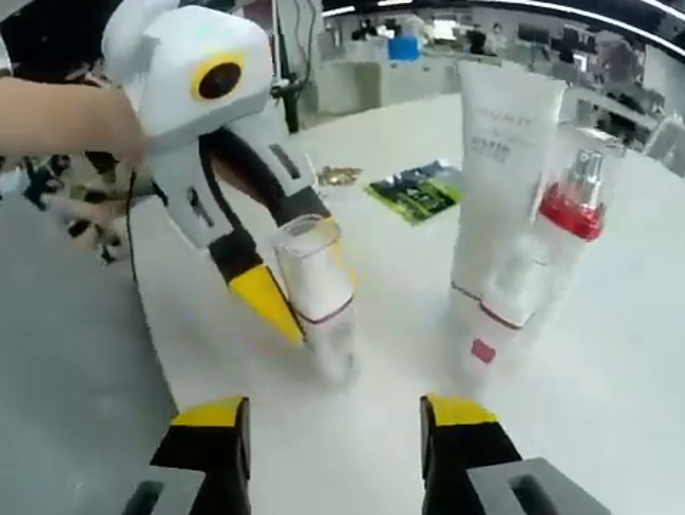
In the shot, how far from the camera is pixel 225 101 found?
0.130 meters

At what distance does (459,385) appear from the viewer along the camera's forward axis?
0.191 meters

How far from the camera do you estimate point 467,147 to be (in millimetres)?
161

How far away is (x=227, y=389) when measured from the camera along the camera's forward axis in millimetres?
206

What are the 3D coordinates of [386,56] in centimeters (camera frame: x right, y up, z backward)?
(46.7, 210.6, -266.5)

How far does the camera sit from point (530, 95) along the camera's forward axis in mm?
118

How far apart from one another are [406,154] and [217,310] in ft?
1.355

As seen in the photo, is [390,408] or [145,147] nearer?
[145,147]

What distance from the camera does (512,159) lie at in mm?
143

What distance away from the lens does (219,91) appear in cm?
12.0

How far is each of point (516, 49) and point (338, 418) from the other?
5.447 meters

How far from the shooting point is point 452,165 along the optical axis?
46.1 centimetres

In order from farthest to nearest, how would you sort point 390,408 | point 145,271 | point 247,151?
1. point 145,271
2. point 390,408
3. point 247,151

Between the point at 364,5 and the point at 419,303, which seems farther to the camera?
the point at 364,5

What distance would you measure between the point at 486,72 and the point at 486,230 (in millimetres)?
96

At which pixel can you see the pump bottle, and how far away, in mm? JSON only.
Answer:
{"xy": [569, 218], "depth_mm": 119}

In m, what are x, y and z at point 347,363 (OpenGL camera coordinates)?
(0.003, -0.069, -0.189)

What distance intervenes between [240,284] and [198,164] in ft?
0.233
